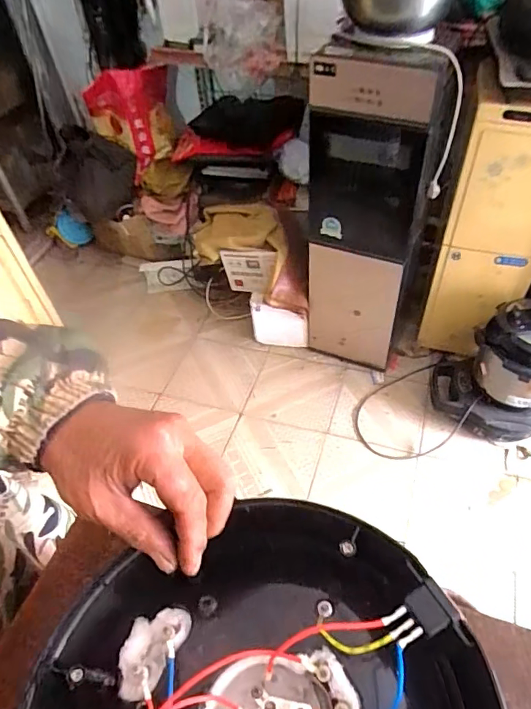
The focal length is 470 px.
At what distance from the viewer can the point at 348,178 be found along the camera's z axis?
126.4cm

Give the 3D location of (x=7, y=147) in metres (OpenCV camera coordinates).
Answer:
(-1.045, -0.828, 2.135)

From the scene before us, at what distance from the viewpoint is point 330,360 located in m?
1.68

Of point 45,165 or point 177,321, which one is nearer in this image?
point 177,321

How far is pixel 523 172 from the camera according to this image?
121.1 centimetres

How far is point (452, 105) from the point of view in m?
1.13

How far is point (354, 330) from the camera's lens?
61.32 inches

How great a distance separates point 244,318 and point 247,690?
158.1 centimetres

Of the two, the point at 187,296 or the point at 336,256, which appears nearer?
the point at 336,256

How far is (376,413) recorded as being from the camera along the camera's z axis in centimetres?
153.7

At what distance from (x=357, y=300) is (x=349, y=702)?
128.6 cm

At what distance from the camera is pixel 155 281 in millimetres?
1959

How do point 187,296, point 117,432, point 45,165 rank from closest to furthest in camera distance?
point 117,432 < point 187,296 < point 45,165

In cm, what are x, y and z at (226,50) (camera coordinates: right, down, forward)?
(-9.3, -77.6, 133.8)

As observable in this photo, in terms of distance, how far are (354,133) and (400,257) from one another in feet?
1.08

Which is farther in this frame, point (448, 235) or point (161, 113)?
point (161, 113)

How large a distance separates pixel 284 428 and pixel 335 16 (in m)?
1.11

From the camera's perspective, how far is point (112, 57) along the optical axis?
1.81 metres

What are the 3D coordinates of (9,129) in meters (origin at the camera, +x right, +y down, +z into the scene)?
(-1.019, -0.885, 2.106)

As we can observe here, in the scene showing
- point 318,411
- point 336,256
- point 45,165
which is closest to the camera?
point 336,256

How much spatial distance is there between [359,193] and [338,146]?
0.427ft

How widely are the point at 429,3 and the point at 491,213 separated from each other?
56.8cm

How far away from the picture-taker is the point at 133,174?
1.88 metres
